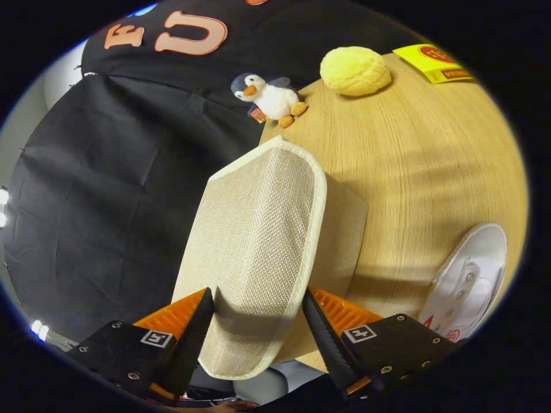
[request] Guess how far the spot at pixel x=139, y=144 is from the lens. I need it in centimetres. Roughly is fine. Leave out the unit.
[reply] 70
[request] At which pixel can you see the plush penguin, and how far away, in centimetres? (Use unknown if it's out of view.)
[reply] x=268, y=98, 44 cm
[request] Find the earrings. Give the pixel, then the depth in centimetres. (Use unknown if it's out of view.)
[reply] unknown
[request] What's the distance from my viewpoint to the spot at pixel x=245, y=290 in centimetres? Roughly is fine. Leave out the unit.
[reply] 11
